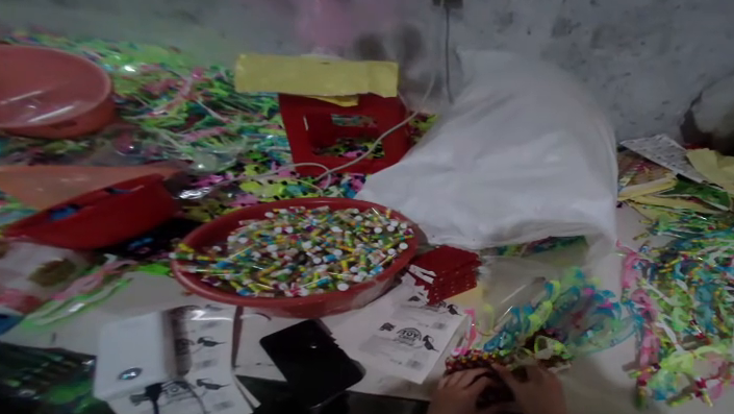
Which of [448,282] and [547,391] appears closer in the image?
[547,391]

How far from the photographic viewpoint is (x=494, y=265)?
632 millimetres

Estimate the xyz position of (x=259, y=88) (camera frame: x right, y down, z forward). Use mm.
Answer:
(-180, -289, 837)

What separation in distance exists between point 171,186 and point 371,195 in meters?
0.450

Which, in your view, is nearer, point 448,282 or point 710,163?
point 448,282

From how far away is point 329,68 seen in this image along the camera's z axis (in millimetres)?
871

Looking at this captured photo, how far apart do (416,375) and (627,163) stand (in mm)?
1065

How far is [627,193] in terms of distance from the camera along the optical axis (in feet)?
2.795

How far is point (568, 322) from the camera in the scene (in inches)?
15.18

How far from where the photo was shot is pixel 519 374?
0.358 m

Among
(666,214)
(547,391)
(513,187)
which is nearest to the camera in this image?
(547,391)

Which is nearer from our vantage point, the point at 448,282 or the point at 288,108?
the point at 448,282

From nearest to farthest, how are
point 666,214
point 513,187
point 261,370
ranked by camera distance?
1. point 261,370
2. point 513,187
3. point 666,214

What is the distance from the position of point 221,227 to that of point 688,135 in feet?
4.697

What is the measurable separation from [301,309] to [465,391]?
30.5 centimetres

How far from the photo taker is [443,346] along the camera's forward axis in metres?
0.445

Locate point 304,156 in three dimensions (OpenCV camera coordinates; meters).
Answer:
(-0.132, -0.152, 0.970)

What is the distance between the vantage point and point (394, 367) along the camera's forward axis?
0.448m

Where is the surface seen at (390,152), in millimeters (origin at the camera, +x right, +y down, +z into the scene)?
(67, -177, 928)

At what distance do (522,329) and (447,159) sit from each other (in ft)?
1.585

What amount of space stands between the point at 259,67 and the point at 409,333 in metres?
0.743

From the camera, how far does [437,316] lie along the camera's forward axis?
1.620 ft

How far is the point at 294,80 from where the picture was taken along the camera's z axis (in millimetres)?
837
